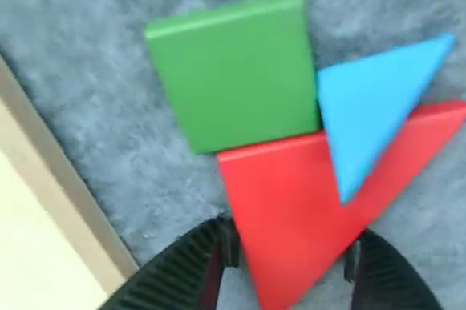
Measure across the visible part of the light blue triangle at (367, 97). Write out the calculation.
Actual size ≈ 2.4 cm
Edge pixels: (324, 68), (402, 122)
Size in pixels = √((402 − 324)² + (122 − 68)²) = 95 px
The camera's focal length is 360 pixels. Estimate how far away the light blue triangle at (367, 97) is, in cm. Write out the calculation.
Distance = focal length × actual size / size in pixels = 360 × 2.4 / 95 = 9.1 cm
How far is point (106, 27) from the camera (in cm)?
9.3
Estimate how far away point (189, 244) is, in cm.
10.1
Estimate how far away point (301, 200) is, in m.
0.104
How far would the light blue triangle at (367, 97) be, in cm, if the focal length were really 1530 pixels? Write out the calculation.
Distance = focal length × actual size / size in pixels = 1530 × 2.4 / 95 = 38.7 cm
